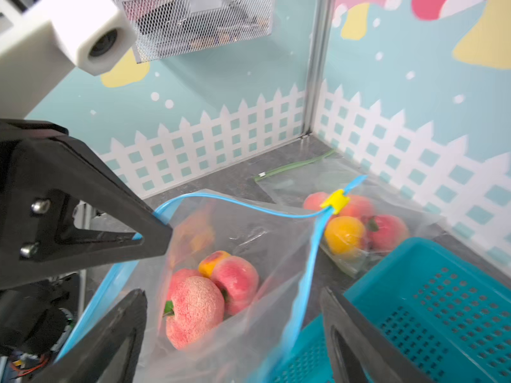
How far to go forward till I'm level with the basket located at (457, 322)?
13.3 cm

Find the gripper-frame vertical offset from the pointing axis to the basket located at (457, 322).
Down by 21.4 cm

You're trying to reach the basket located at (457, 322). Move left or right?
Right

